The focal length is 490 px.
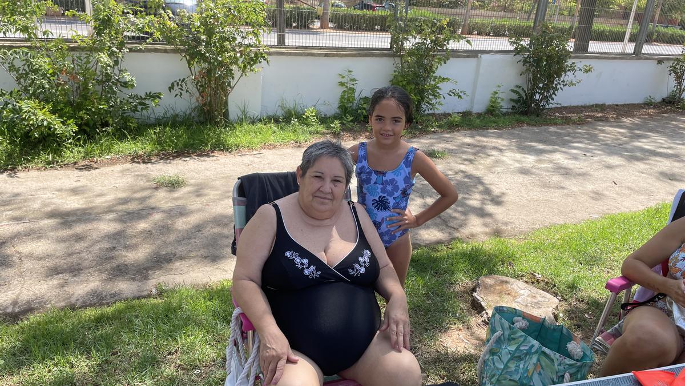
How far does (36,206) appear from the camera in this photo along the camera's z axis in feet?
14.2

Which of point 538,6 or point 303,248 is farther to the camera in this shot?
point 538,6

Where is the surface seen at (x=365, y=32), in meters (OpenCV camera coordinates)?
(0.36, -2.53, 7.76)

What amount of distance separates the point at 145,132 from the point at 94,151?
68 cm

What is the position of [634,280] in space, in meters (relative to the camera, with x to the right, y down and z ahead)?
(1.48, 0.44, 2.48)

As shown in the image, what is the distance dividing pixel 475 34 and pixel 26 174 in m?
7.09

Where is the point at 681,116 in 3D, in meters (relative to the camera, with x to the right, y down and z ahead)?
(7.10, -1.60, 10.27)

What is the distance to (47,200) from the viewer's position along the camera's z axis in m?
4.47

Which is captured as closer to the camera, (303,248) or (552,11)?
(303,248)

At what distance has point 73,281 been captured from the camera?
3297 millimetres

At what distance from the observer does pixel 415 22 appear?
307 inches

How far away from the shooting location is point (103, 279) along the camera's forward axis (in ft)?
10.9

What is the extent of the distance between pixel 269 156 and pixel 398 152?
3615 millimetres

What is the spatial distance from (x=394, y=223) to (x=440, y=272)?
1130 mm

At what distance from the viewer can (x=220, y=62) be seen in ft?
20.1

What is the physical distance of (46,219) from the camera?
4.11 meters

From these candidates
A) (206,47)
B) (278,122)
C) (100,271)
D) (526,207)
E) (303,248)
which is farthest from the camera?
(278,122)

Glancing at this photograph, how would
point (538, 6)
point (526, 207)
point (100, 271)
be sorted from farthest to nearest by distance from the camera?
point (538, 6)
point (526, 207)
point (100, 271)

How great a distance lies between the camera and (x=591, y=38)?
9969 millimetres

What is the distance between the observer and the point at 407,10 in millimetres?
7828

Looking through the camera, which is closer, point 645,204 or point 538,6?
point 645,204

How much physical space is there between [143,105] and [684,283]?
5730 mm

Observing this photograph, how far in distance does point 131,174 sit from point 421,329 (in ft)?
12.1
